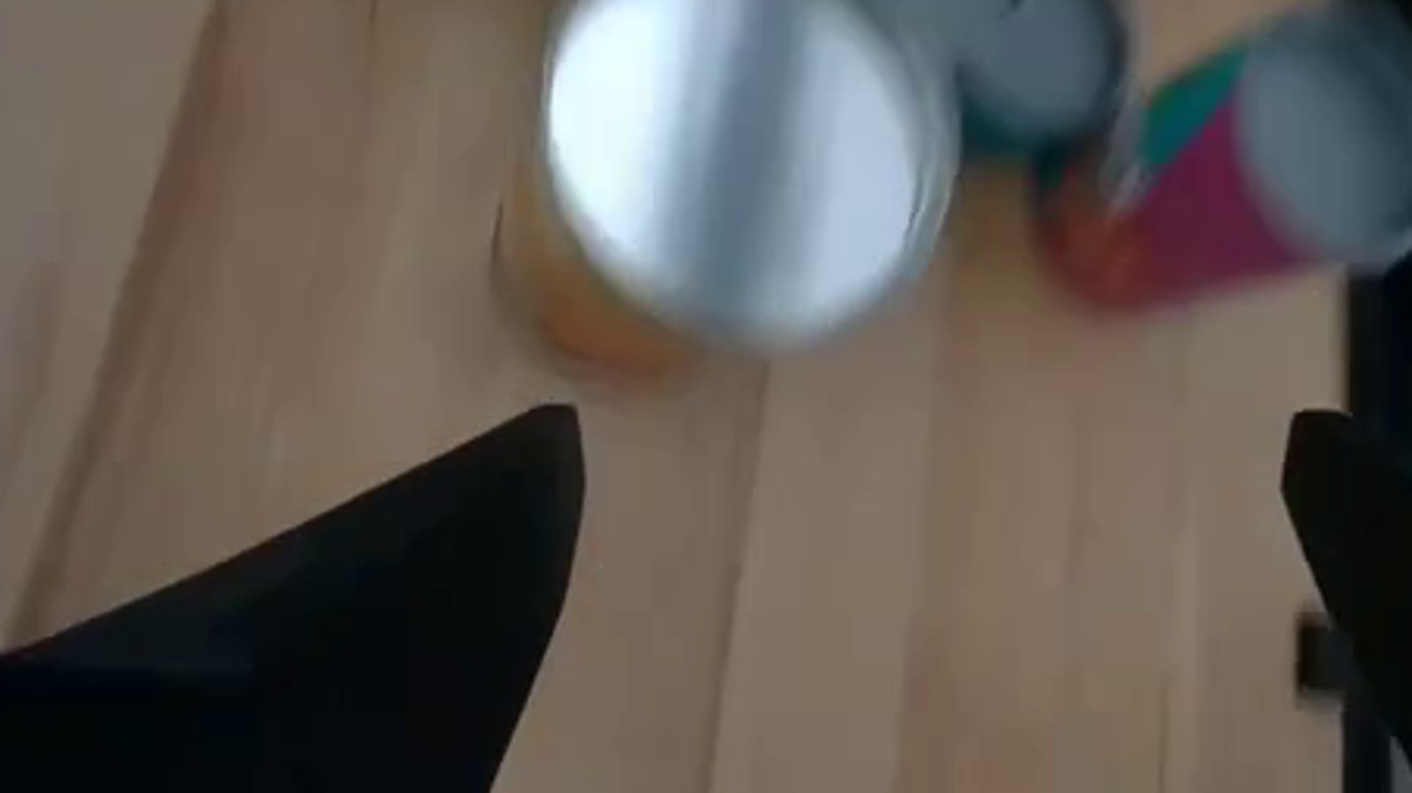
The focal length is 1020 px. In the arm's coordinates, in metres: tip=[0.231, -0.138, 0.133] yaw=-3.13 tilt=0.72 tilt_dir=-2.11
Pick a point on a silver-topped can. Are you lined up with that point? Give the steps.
Silver-topped can: at (745, 135)
Going straight down, the gripper lands at: (645, 502)
Error right in the image ≈ -0.010 m (measured in the arm's xy plane; from this camera angle, the point appears right of the landing spot)
Error up in the image ≈ 0.053 m
Image right, in the arm's axes = (cos(yaw), sin(yaw)) = (cos(-3.13), sin(-3.13)) = (-1.000, -0.012)
Image up, in the arm's axes = (-sin(yaw), cos(yaw)) = (0.012, -1.000)
Move = error right * image right + error up * image up = -0.010 * (-1.000, -0.012) + 0.053 * (0.012, -1.000) = (0.011, -0.053) m
Goal = tip + move = (0.231, -0.138) + (0.011, -0.053) = (0.242, -0.191) m
Distance to move = sqrt(0.011^2 + (-0.053)^2) = 0.054 m
Lined up (within 0.02 m)? 0.054 >= 0.02, so no
